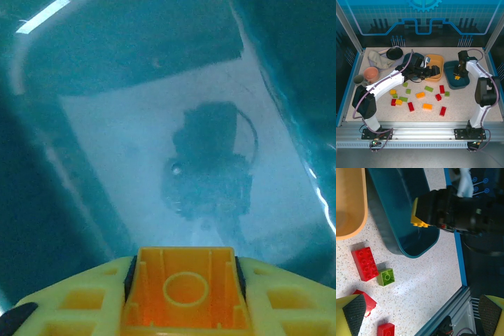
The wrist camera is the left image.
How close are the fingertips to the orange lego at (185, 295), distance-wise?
10 millimeters
